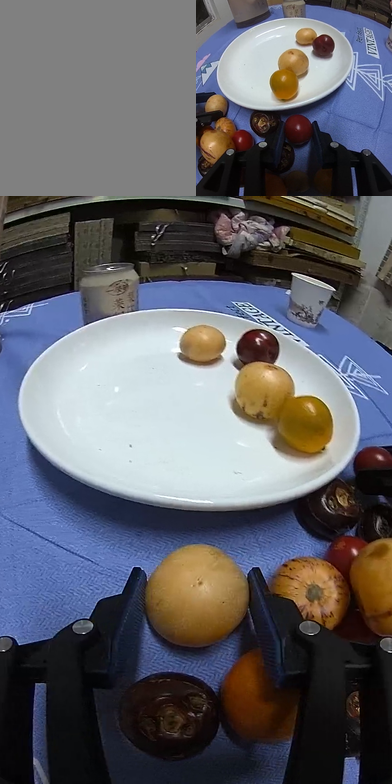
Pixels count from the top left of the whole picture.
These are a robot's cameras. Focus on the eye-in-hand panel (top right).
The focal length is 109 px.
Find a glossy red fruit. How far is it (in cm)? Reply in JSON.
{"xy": [298, 128], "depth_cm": 10.6}
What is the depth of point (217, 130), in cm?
9.1
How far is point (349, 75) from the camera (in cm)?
17.4
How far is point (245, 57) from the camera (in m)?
0.20
